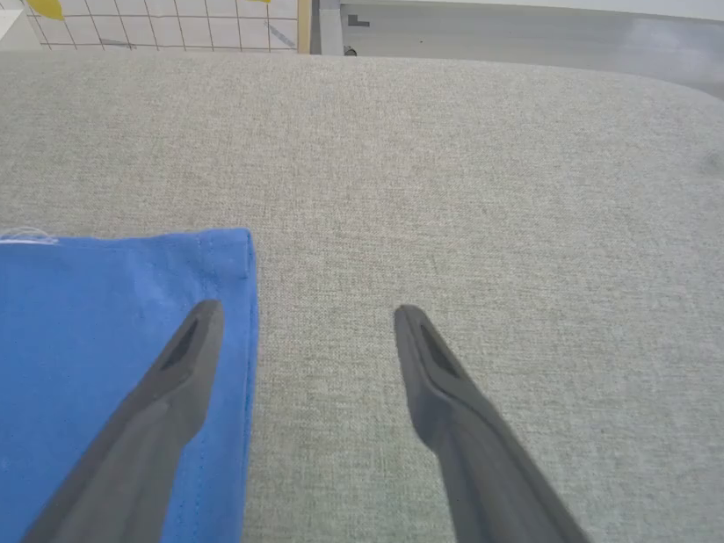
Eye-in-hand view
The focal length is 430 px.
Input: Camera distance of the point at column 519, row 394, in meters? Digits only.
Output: 0.154
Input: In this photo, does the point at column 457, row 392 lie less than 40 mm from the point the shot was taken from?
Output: No
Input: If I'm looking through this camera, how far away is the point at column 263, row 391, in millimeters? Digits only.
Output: 139
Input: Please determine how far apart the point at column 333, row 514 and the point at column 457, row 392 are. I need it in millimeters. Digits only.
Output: 68
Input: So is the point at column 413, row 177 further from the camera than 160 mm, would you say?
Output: Yes
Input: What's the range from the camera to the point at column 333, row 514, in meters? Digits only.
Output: 0.124
